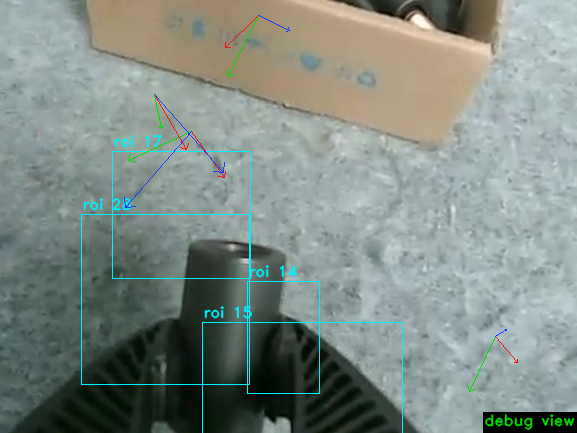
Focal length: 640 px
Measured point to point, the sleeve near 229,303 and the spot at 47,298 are 11 cm apart.
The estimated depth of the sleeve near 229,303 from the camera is 12 cm.
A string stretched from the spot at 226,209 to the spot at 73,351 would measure 7 cm.
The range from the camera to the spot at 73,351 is 19 cm.
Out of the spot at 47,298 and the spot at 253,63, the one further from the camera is the spot at 253,63.
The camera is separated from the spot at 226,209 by 23 cm.
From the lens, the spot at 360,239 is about 23 cm away.
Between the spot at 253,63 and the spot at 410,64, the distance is 6 cm.
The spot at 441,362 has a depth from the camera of 21 cm.
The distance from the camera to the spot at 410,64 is 23 cm.
